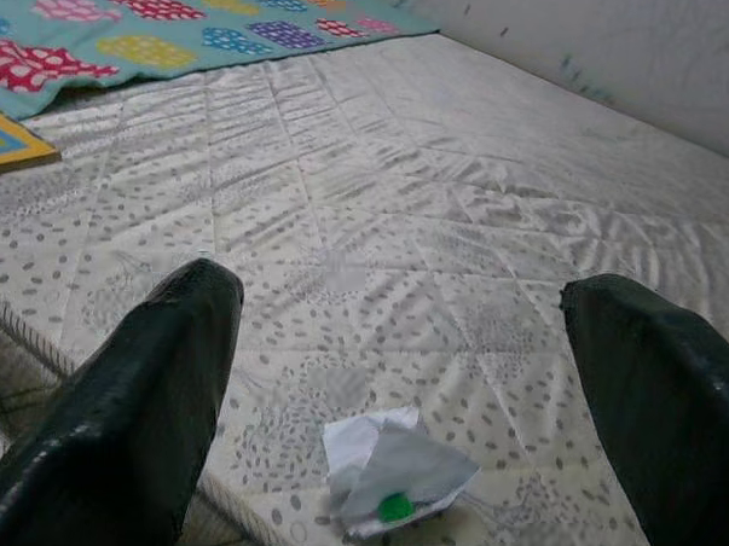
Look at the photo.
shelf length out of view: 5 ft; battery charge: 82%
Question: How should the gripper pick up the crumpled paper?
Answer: Close the fingers gently around its raised folds and lift slowly so it doesn't tear.

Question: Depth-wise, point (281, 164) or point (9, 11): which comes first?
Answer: Point (281, 164).

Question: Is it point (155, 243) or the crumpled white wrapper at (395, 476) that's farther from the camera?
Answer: Point (155, 243).

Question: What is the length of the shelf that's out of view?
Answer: 5 ft

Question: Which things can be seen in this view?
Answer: Mattress, crumpled paper, colourful blanket, yellow-edged object, wall, gripper fingers

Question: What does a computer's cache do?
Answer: It keeps frequently used data close at hand so it can be reached faster.

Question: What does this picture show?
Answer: Two dark gripper fingers reach over a pale, patterned quilted mattress with a crumpled piece of white paper on it and a colourful blanket at the far end.

